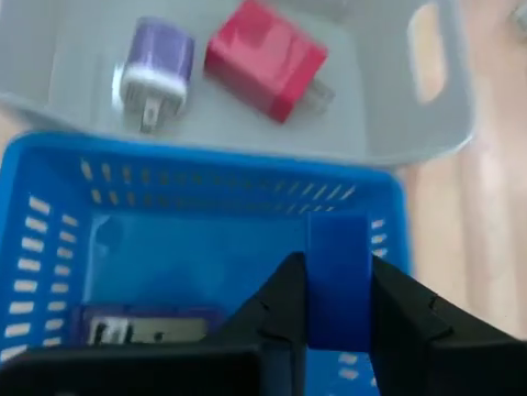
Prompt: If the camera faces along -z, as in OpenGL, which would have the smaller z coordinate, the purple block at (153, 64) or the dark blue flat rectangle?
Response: the purple block

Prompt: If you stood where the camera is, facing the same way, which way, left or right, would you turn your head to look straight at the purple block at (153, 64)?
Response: left

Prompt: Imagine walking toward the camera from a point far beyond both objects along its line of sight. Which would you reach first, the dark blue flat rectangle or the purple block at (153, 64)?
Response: the purple block

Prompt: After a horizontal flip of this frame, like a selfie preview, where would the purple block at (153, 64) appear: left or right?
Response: right

